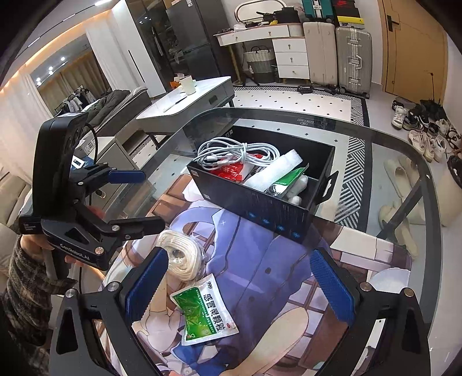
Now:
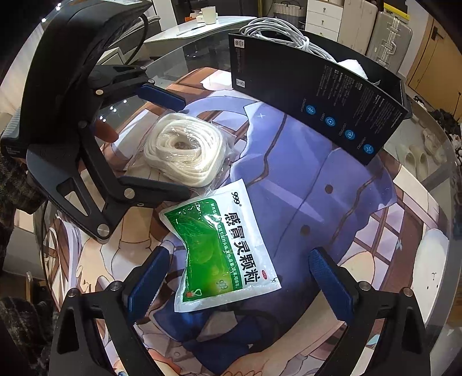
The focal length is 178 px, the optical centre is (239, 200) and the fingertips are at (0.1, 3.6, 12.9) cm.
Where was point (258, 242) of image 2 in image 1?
[223, 308]
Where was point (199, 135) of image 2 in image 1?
[183, 248]
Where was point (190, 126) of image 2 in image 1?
[178, 242]
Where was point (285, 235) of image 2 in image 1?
[239, 303]
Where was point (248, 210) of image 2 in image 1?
[216, 291]
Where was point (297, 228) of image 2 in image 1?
[246, 298]
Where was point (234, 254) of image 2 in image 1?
[209, 315]
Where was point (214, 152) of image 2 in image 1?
[193, 260]
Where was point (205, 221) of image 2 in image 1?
[193, 299]
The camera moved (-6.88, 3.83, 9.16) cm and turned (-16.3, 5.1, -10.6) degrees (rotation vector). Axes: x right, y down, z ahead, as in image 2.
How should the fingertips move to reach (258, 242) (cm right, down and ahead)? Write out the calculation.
Same point in image 1: (223, 308)
Lens distortion: too large to triangulate
Depth ~ 11.9 cm
Right of the camera = (x - centre x) * depth / focal length = (258 - 239) * 11.9 / 178 = 1.3 cm
Down from the camera = (y - centre y) * depth / focal length = (242 - 200) * 11.9 / 178 = 2.8 cm
Offset = (right, down, depth) - fingertips = (1.3, 2.8, 11.9) - (0.1, 3.6, 12.9) = (1.2, -0.8, -1.0) cm
Between the fingers? yes
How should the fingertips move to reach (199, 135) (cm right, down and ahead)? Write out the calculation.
Same point in image 1: (183, 248)
Lens distortion: too large to triangulate
Depth ~ 13.8 cm
Right of the camera ~ -3.4 cm
Down from the camera ~ -5.4 cm
Offset = (right, down, depth) - fingertips = (-3.4, -5.4, 13.8) - (0.1, 3.6, 12.9) = (-3.5, -9.0, 0.9) cm
Between the fingers? no
